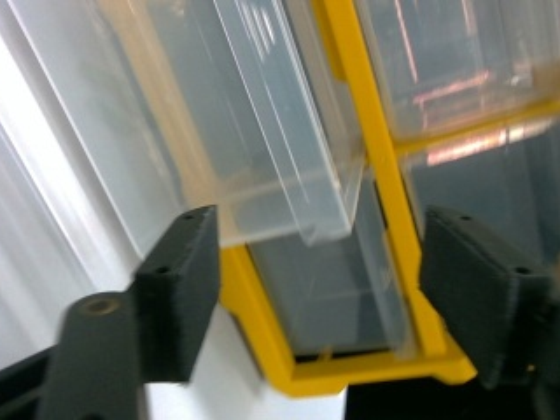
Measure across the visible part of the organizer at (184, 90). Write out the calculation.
Physical size: about 12.5 cm
Edge pixels: (72, 122), (356, 122)
Size in pixels = 356 - 72 = 284 px
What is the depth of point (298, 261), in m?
0.223
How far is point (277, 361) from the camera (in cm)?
23.4
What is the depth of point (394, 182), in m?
0.185
